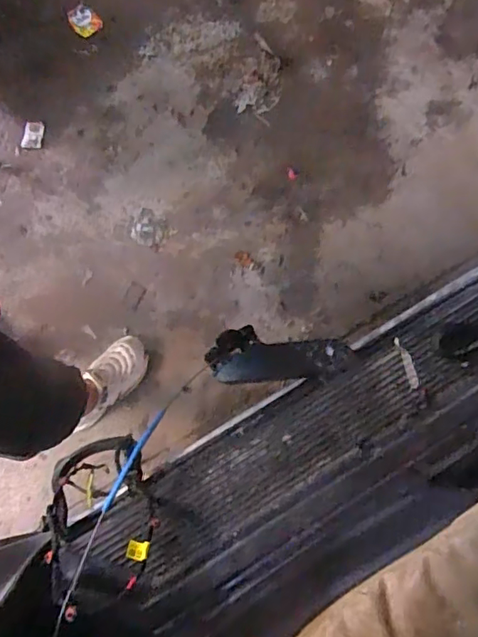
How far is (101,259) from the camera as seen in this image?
1.48 metres

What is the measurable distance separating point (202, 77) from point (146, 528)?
1306mm

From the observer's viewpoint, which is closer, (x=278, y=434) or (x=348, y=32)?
(x=278, y=434)

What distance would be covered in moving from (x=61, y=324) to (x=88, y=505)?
492 millimetres

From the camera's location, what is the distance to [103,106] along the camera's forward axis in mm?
1519

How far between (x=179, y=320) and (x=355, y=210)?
2.058ft

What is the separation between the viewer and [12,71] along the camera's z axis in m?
1.56

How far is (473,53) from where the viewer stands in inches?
62.78

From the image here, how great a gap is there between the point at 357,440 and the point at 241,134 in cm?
100.2

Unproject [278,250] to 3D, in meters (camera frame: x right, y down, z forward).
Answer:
(0.115, -0.208, 1.490)

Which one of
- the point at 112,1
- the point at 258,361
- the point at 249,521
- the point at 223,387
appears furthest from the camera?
the point at 112,1

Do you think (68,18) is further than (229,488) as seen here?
Yes

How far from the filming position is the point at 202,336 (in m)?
1.43

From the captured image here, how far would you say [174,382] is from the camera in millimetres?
1406

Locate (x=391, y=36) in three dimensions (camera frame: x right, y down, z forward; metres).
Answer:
(0.493, -0.920, 1.570)

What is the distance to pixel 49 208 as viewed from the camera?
1.48 meters

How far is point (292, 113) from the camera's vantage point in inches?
60.21

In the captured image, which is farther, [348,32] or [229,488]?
[348,32]

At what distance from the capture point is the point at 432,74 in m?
1.56

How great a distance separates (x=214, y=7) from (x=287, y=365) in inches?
48.98

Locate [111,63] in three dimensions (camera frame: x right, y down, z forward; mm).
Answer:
(-415, -833, 1533)

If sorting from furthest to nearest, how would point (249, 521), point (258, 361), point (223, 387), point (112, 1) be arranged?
point (112, 1)
point (223, 387)
point (258, 361)
point (249, 521)

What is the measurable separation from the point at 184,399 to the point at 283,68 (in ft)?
3.52
